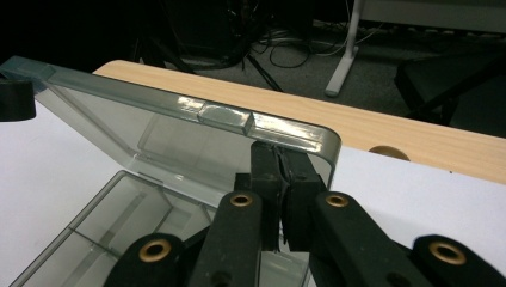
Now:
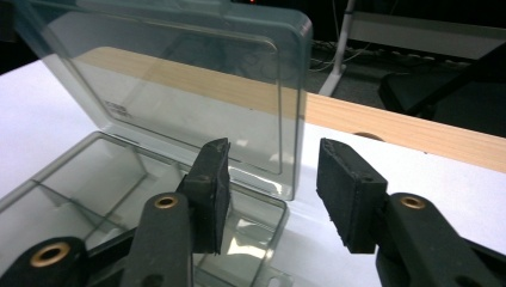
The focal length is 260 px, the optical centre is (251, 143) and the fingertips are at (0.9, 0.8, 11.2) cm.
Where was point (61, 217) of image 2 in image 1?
[98, 268]
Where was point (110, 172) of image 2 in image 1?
[140, 217]
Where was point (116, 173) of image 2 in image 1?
[146, 217]
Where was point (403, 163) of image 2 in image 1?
[427, 185]
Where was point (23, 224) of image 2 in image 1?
[63, 276]
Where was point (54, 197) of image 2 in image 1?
[89, 246]
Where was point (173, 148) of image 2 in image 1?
[197, 189]
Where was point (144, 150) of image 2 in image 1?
[170, 190]
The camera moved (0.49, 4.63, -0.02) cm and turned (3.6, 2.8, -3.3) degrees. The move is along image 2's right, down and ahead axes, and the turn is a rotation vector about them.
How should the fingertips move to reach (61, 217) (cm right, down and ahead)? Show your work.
In image 1: (98, 268)
Lens distortion: small
Without the rotation = (98, 268) rotated by (-3.6, -2.8, 3.3) degrees = (67, 283)
Disparity in y = 283 - 217 = 66 px
Pixels from centre = 283 - 143 = 140 px
Depth = (focal length * move down - pixels from centre * move ahead) / disparity = (260 * 4.63 - 140 * (-0.02)) / 66 = (1203.8 - (-2.8)) / 66 = 1206.6 / 66 = 18.3 cm
Right of the camera ~ -13.6 cm
Down from the camera ~ 5.2 cm
Offset = (right, down, depth) - fingertips = (-13.6, 5.2, 18.3) - (0.9, 0.8, 11.2) = (-14.5, 4.4, 7.1) cm
Between the fingers? no
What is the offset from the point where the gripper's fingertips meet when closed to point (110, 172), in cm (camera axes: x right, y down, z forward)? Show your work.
In image 1: (140, 217)
Lens distortion: small
Without the rotation = (140, 217) rotated by (-3.6, -2.8, 3.3) degrees = (117, 230)
Disparity in y = 230 - 172 = 58 px
Pixels from centre = 230 - 143 = 87 px
Depth = (focal length * move down - pixels from centre * move ahead) / disparity = (260 * 4.63 - 87 * (-0.02)) / 58 = (1203.8 - (-1.74)) / 58 = 1205.54 / 58 = 20.8 cm
Right of the camera ~ -11.5 cm
Down from the camera ~ 2.3 cm
Offset = (right, down, depth) - fingertips = (-11.5, 2.3, 20.8) - (0.9, 0.8, 11.2) = (-12.4, 1.5, 9.6) cm
Between the fingers? no
